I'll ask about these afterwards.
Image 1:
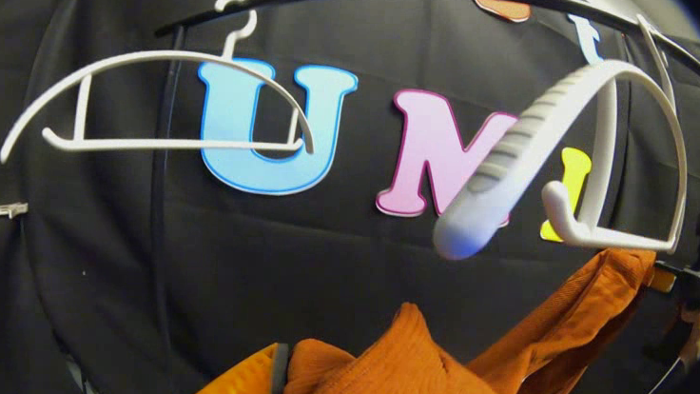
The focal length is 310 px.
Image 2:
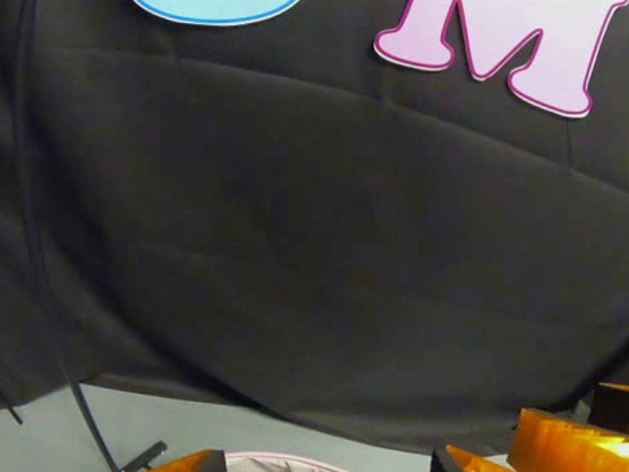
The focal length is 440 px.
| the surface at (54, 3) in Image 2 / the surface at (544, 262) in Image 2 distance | 38 inches. |
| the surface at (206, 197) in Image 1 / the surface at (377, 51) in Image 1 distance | 20 inches. |
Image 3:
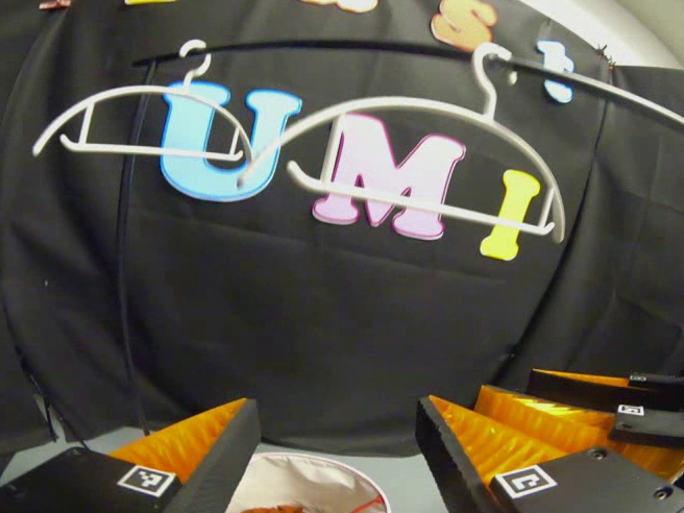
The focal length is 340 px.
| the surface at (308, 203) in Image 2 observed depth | 25 inches. |
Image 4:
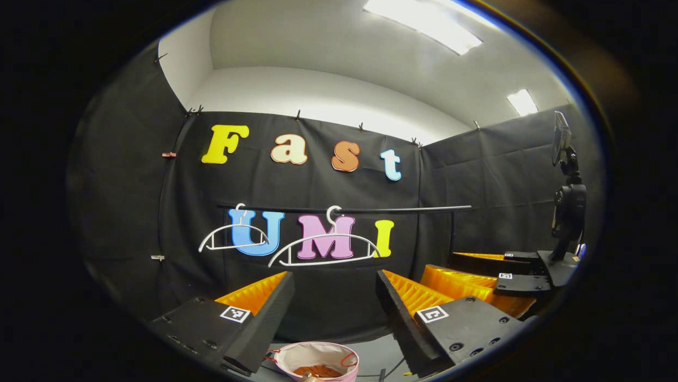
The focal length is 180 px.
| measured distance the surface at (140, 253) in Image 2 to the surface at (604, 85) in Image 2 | 33 inches. |
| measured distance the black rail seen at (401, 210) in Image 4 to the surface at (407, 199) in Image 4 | 32 inches. |
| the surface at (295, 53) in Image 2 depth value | 21 inches. |
